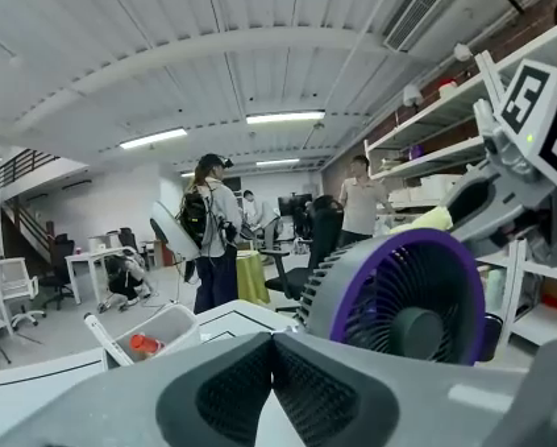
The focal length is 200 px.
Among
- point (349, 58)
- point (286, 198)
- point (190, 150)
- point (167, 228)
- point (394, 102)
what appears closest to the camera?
point (167, 228)

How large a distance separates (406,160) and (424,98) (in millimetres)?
980

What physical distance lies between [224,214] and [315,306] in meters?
1.373

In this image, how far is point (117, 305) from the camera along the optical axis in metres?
2.190

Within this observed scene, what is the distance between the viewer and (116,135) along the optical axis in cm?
294.9

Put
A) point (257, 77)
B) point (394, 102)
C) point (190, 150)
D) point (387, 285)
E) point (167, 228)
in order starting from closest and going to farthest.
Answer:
point (387, 285) → point (167, 228) → point (257, 77) → point (394, 102) → point (190, 150)

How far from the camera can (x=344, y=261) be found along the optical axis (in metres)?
0.121

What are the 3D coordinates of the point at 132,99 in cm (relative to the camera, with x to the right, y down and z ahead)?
(-207.2, -181.4, 221.3)

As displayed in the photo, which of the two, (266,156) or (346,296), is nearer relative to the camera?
(346,296)

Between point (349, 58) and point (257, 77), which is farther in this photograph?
point (257, 77)

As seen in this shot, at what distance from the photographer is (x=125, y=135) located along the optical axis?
3.059 metres

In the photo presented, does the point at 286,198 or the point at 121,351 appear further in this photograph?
the point at 286,198

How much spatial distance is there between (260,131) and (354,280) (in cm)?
455.3

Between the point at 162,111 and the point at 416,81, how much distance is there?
3777 mm

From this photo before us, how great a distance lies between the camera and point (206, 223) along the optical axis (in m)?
1.389

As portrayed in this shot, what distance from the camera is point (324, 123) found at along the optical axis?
3.996 metres

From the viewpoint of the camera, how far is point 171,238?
3.542 ft

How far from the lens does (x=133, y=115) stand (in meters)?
2.579

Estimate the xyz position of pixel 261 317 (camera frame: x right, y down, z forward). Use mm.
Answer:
(-36, 198, 394)

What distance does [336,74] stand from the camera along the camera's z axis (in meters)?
2.453

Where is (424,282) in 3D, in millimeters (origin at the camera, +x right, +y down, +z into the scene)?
(112, 44, 130)

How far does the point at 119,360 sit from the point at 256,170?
5.494 meters

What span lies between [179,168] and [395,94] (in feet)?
16.963
